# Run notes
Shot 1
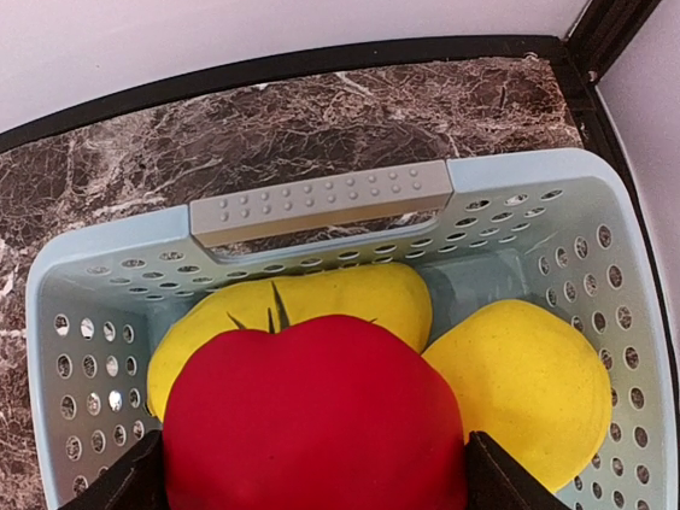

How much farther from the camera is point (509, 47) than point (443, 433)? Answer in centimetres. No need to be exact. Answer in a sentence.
In this image, point (509, 47) is behind point (443, 433) by roughly 17 cm.

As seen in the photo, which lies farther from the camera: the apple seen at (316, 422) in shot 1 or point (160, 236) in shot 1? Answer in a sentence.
Seen from the camera, of the apple seen at (316, 422) in shot 1 and point (160, 236) in shot 1 the further one is point (160, 236) in shot 1.

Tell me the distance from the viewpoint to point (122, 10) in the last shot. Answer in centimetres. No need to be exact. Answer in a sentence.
Seen from the camera, point (122, 10) in the last shot lies at a depth of 18 cm.

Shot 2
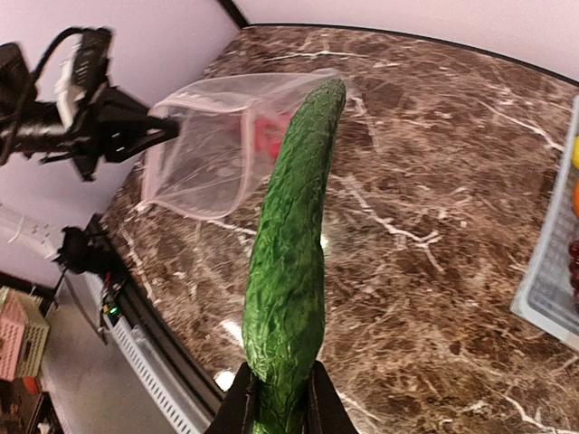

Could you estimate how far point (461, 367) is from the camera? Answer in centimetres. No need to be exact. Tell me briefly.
Measured from the camera, point (461, 367) is 29 cm away.

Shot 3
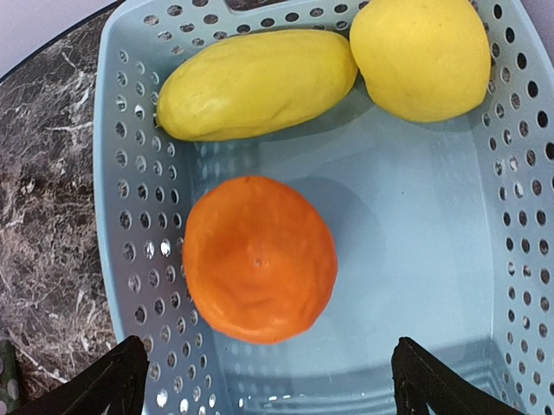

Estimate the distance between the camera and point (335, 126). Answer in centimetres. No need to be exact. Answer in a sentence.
From the viewpoint of this photo, point (335, 126) is 18 cm away.

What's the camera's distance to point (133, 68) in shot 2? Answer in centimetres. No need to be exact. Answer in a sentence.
The range from the camera to point (133, 68) in shot 2 is 68 cm.

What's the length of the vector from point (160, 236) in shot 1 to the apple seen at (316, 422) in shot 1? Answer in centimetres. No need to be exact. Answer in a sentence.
As the crow flies, point (160, 236) in shot 1 to the apple seen at (316, 422) in shot 1 is 8 cm.

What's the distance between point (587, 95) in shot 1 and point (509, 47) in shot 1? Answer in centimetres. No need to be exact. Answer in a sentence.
The straight-line distance between point (587, 95) in shot 1 and point (509, 47) in shot 1 is 7 cm.

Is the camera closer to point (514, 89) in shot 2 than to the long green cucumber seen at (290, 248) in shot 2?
no

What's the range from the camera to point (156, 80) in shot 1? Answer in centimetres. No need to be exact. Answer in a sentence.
In camera coordinates, point (156, 80) in shot 1 has a depth of 24 cm.

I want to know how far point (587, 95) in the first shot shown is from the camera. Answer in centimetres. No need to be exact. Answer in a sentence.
Point (587, 95) in the first shot shown lies at roughly 24 cm from the camera.

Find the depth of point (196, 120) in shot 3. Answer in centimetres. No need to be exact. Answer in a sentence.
From where the picture was taken, point (196, 120) in shot 3 is about 14 cm away.

